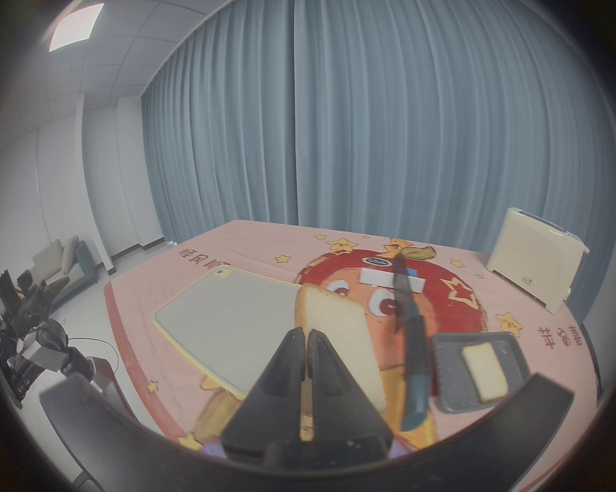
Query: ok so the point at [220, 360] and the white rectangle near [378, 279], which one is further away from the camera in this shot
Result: The white rectangle near [378, 279] is further away.
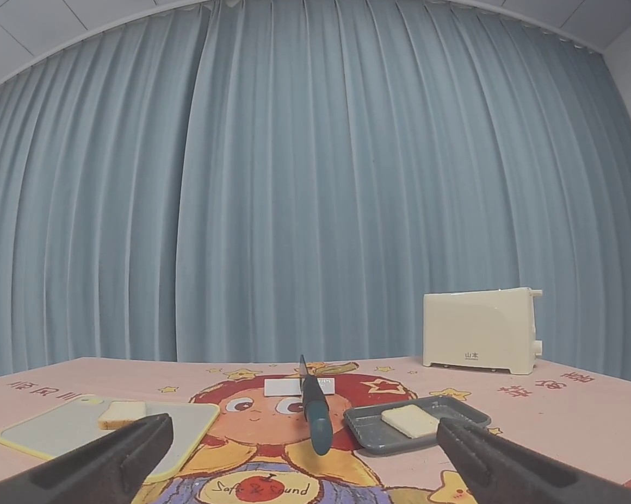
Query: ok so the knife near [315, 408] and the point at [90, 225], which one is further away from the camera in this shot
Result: The point at [90, 225] is further away.
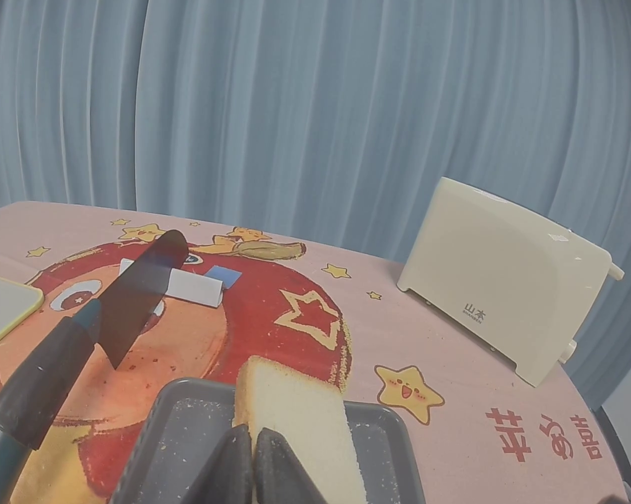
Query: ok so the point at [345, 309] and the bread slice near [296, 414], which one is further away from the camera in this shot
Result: The point at [345, 309] is further away.
